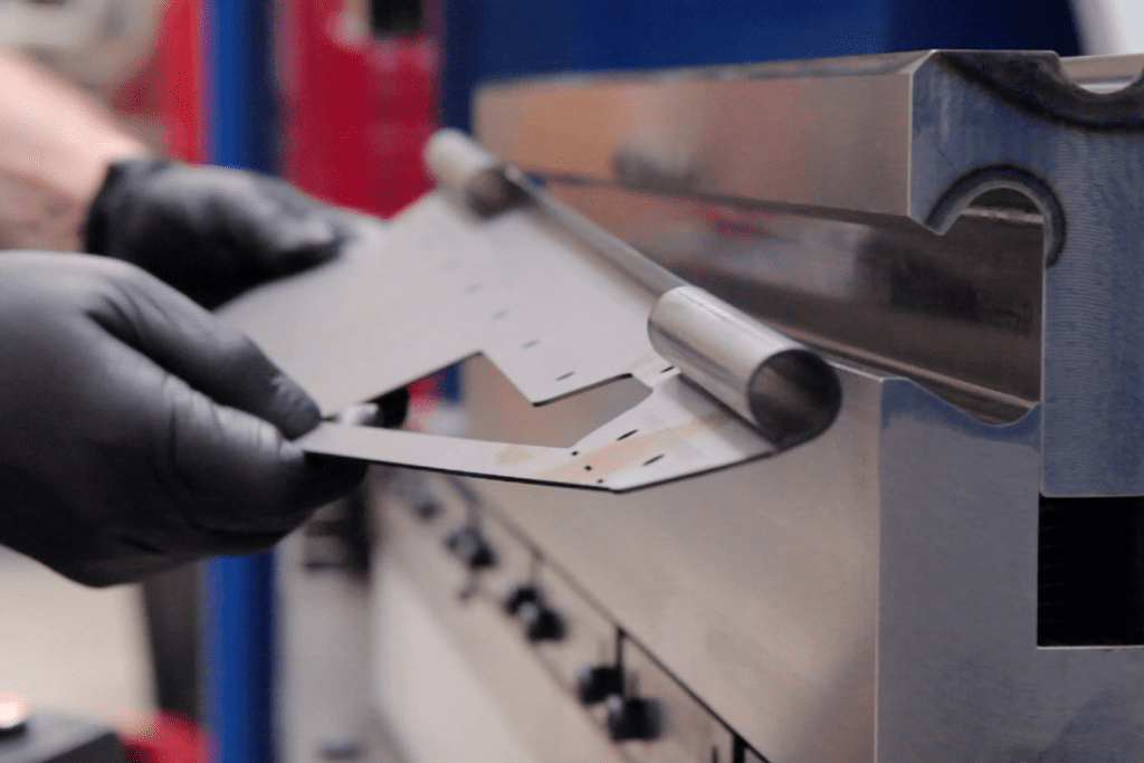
1. distance from the sheet metal part near column 530, row 337 to the black nitrile glove near column 209, row 227? Tell me briefly.
It comes to 14.1 inches.
2. Depth of the black nitrile glove near column 209, row 227 from the viewer? Tell me briefly.
Looks like 34.2 inches.
3. i need the depth for the sheet metal part near column 530, row 337
Tell me briefly.
The camera is 22.0 inches from the sheet metal part near column 530, row 337.
